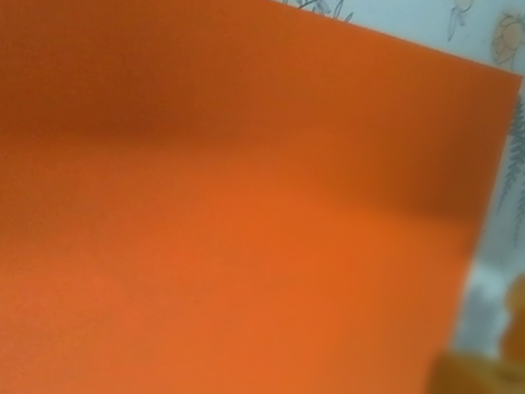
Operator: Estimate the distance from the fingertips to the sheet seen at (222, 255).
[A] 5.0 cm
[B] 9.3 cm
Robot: [A] 5.0 cm
